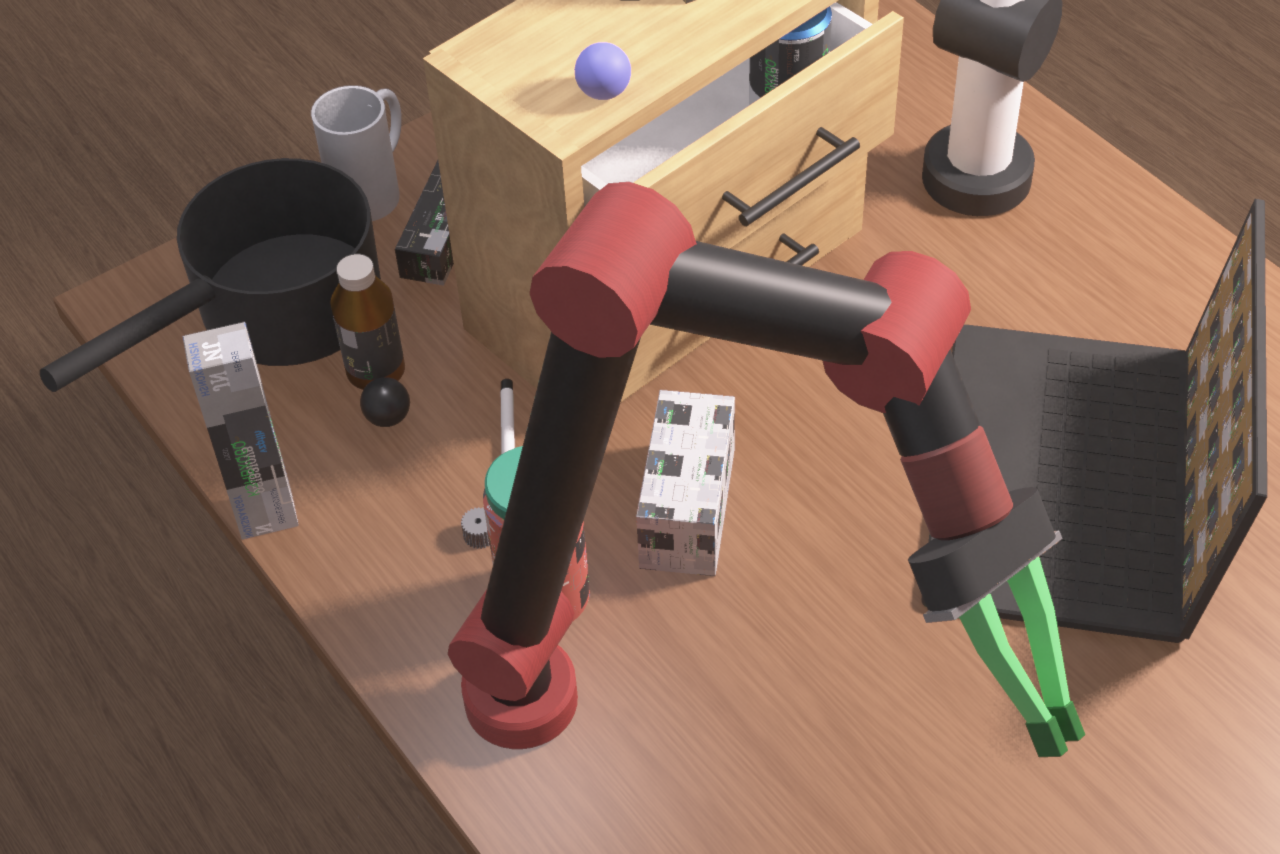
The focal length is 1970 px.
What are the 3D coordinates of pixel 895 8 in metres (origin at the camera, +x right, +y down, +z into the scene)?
(0.264, -0.433, 2.040)

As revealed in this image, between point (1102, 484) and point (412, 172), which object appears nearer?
point (1102, 484)

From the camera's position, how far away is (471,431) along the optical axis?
1693 mm

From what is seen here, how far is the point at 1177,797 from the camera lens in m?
1.446

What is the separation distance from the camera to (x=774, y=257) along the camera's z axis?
1727mm

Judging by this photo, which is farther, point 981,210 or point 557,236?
point 981,210

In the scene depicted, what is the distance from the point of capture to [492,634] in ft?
4.610

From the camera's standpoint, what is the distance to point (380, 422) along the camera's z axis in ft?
5.502

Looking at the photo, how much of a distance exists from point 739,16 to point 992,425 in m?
0.405

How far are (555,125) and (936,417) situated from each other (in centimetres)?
45.8

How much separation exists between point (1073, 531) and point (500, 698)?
1.598ft

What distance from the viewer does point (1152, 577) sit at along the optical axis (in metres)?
1.558

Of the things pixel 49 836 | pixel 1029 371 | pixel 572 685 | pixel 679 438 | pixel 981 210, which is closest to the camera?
pixel 572 685

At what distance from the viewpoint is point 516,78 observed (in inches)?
59.64

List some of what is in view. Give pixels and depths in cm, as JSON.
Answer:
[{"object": "laptop", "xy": [1134, 453], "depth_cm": 163.7}, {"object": "ball", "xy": [385, 402], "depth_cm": 166.8}]

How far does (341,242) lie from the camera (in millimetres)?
1841

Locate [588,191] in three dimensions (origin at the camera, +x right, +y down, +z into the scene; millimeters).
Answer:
(-39, -180, 1510)

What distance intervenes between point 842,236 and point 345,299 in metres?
0.457
